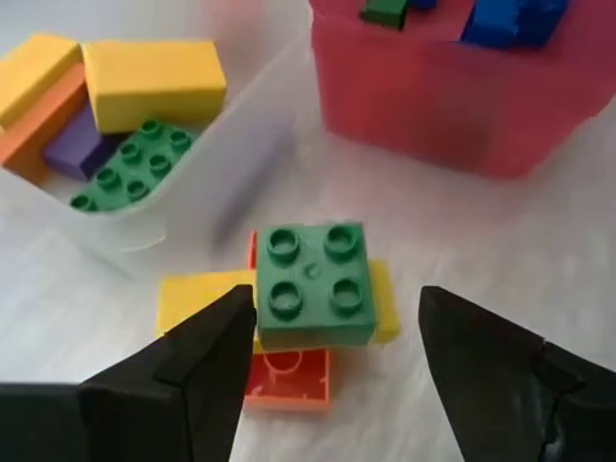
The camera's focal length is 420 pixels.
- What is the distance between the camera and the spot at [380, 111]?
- Somewhere near 19.1 cm.
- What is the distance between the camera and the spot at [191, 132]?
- Somewhere near 19.1 cm.
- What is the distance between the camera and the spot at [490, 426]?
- Somewhere near 7.4 cm.
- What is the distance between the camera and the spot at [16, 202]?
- Somewhere near 19.6 cm.
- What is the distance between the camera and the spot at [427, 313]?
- Somewhere near 10.0 cm.
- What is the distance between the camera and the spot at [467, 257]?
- Somewhere near 18.9 cm.
